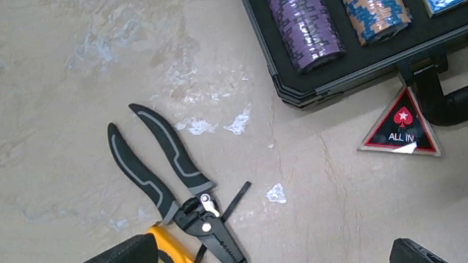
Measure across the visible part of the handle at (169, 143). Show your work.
Real size ≈ 9.4 cm
Edges: (142, 105), (204, 191)
Size in the image = √((204 − 142)² + (191 − 105)²) = 106 px
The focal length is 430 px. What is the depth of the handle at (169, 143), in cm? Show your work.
Depth = focal length × real size ÷ size in the image = 430 × 9.4 ÷ 106 = 38.1 cm
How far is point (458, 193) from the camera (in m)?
0.351
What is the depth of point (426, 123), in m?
0.350
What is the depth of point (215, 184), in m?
0.371
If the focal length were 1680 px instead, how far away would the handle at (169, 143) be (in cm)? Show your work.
Depth = focal length × real size ÷ size in the image = 1680 × 9.4 ÷ 106 = 149.0 cm
